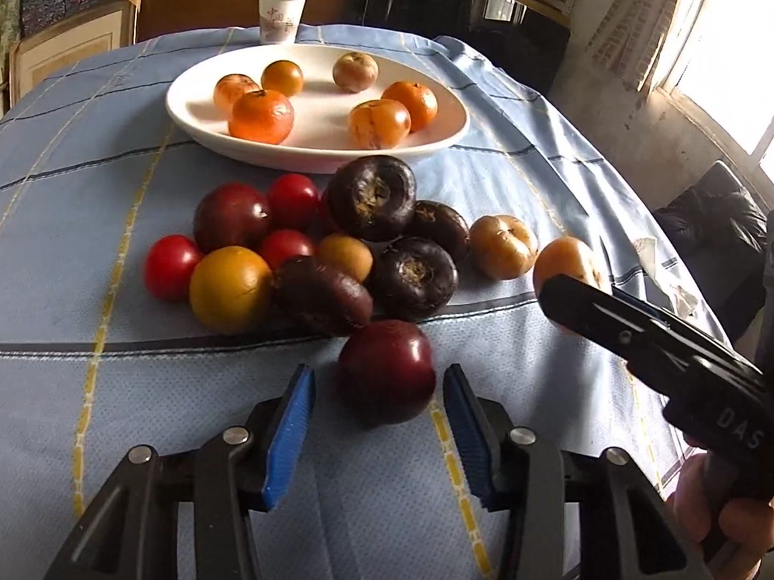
Which of the paper cup or the dark red plum would a wiper moving upward from the image's bottom border reach sooner?
Answer: the dark red plum
Picture a shutter sliding up over the image from the bottom. Which gets covered first: the dark red plum or the paper cup?
Answer: the dark red plum
